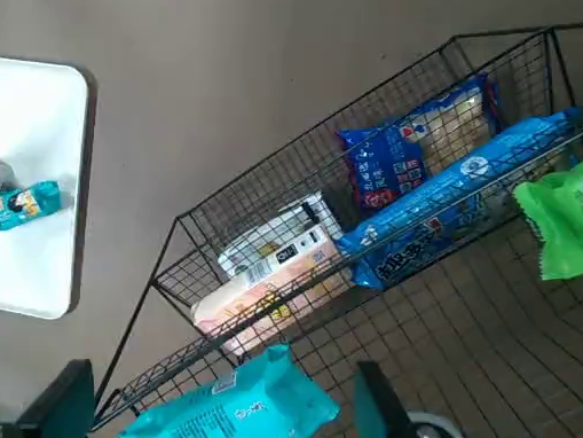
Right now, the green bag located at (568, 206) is 17.7 centimeters from the gripper tips.
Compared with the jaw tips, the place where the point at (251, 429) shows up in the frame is lower.
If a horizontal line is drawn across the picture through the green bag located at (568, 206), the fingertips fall below it.
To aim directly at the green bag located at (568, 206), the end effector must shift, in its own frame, up.
